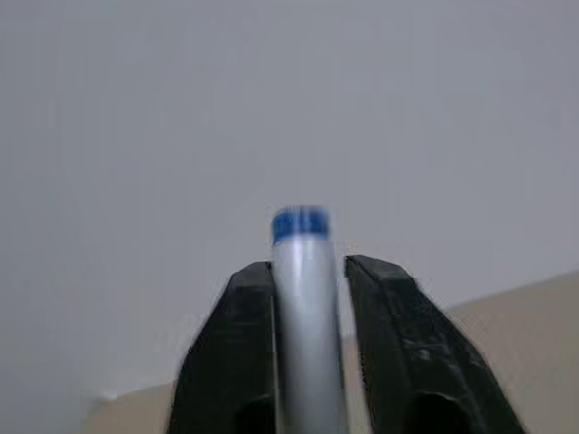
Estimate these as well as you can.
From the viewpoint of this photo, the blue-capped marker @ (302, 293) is 91 millimeters away.
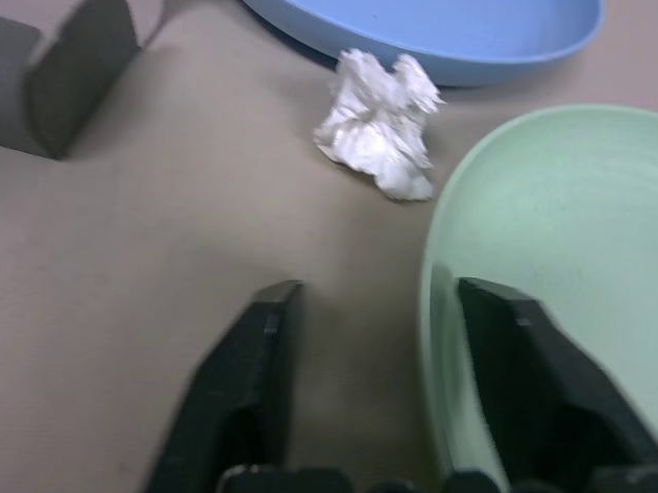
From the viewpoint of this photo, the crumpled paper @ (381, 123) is 120 millimeters away.
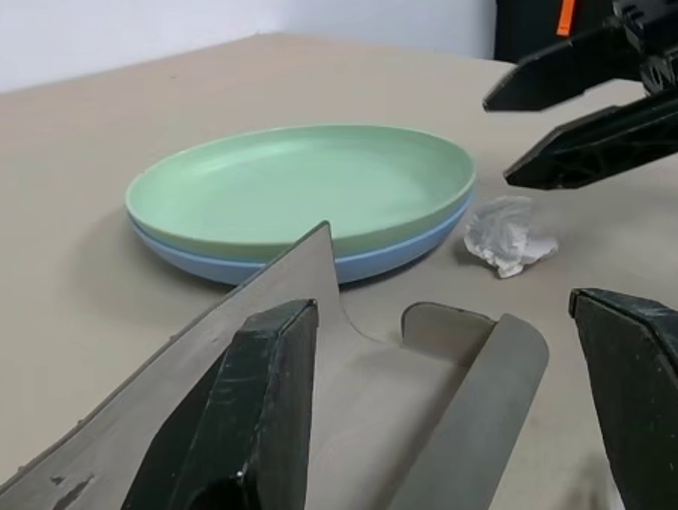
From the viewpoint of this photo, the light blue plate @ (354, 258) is 261 millimeters away.
